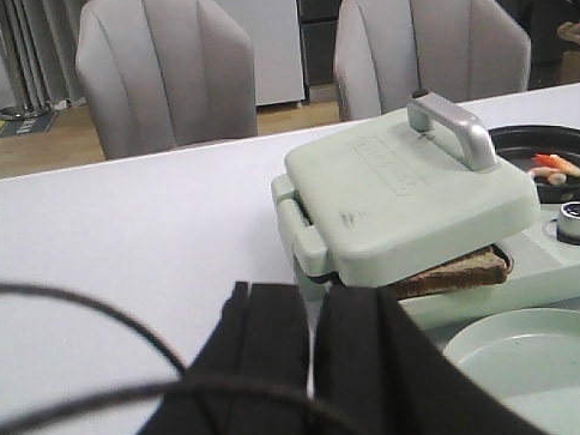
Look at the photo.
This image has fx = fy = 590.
Q1. Find the distance between the spot at <217, 225> and the camera. Answer in centimetres. Roughly is fine.
A1. 70

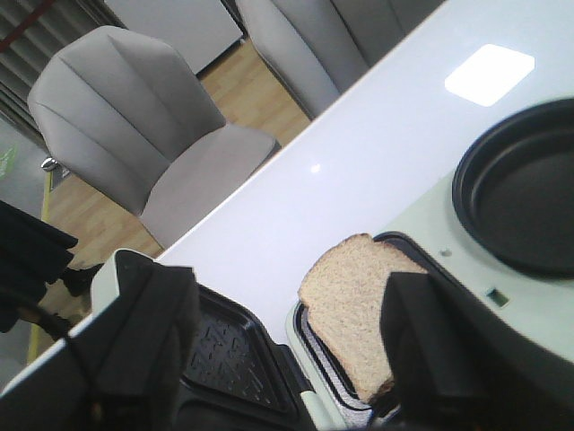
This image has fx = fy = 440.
Q2. Find the distance between the spot at <157, 72> and the camera. Answer in centimetres. Roughly is fine.
A2. 138

